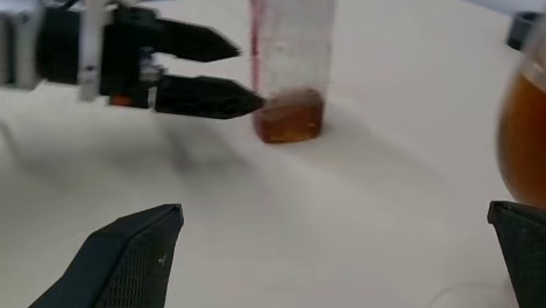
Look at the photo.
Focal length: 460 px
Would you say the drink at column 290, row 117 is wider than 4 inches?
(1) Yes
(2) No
2
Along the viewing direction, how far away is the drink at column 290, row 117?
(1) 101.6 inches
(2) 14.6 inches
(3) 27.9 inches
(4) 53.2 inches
2
